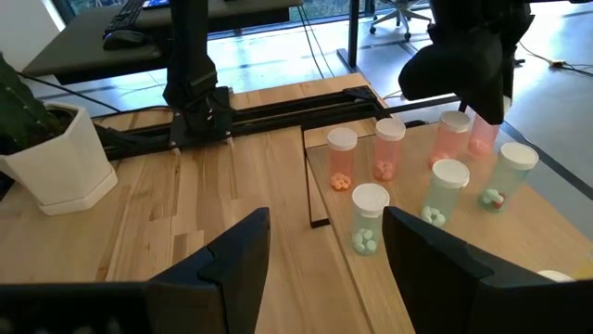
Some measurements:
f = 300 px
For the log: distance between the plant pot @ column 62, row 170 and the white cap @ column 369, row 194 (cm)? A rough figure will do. roughly 47cm
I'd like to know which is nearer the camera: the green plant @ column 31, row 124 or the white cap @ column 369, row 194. the white cap
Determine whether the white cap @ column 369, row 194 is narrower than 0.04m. yes
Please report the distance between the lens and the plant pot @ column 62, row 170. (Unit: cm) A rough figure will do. roughly 45cm
